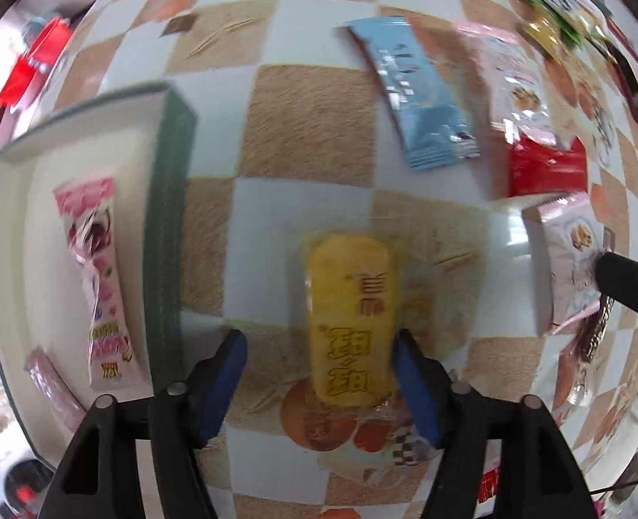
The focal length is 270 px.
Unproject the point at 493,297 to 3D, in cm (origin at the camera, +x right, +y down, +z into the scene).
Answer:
(7.3, 1.5, 9.4)

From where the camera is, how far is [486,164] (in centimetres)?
9.1

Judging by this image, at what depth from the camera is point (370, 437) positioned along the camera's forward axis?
0.317ft

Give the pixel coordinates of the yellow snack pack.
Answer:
[350, 318]

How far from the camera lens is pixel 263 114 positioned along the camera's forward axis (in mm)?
92

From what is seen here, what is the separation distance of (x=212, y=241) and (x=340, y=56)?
0.302ft

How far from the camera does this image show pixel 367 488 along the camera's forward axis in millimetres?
98

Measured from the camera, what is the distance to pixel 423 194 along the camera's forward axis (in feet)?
0.305

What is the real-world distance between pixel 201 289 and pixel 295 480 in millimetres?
100

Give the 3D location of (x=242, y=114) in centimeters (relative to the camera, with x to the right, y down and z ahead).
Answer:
(-3.0, -5.7, 9.2)

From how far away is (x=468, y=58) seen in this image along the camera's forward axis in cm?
8.5

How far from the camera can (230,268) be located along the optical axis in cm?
9.5

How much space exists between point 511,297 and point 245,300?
0.362ft

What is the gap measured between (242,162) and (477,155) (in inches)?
3.67

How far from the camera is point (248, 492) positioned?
0.098 metres
